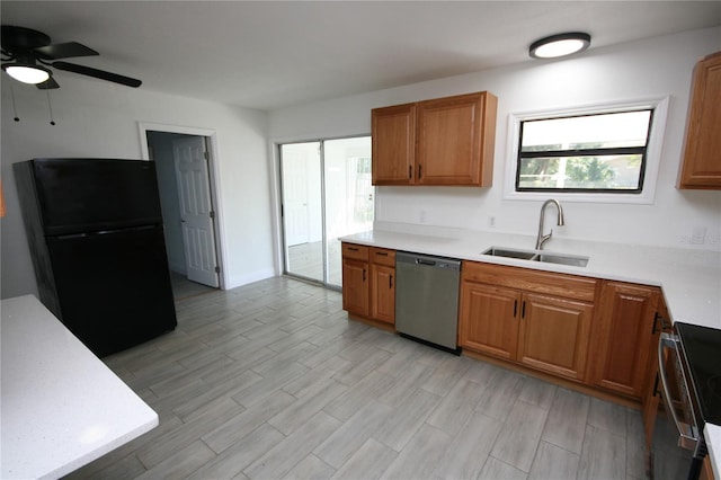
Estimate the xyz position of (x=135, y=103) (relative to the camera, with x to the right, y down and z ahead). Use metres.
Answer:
(-2.37, -1.45, 3.45)

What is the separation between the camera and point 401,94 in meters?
3.46

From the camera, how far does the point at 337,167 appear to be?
14.4 ft

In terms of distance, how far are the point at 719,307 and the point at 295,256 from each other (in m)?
4.81

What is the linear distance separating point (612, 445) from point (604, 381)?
44cm

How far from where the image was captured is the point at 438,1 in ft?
5.95

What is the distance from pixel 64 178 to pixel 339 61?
2.33 m

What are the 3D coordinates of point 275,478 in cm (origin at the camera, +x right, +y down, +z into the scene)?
(-44, 124, 170)

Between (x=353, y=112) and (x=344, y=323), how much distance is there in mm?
2433

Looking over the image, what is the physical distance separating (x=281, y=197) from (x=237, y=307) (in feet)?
5.90

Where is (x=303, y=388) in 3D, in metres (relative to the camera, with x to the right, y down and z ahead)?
(-0.42, 1.10, 2.42)

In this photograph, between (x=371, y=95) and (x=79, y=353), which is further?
(x=371, y=95)

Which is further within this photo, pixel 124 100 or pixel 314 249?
pixel 314 249

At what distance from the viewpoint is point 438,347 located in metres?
2.94

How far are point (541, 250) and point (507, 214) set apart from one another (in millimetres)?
438

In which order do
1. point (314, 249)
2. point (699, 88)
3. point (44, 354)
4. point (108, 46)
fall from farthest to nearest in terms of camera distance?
point (314, 249) > point (108, 46) > point (699, 88) > point (44, 354)

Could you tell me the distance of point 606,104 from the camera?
2.44 meters

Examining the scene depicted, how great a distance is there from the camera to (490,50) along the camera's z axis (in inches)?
97.4

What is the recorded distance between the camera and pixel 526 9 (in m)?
1.89

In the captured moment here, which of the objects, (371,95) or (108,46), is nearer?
(108,46)

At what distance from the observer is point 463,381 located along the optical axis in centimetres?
248

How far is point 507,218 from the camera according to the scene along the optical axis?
117 inches

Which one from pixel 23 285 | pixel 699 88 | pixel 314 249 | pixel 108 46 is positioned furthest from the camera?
pixel 314 249
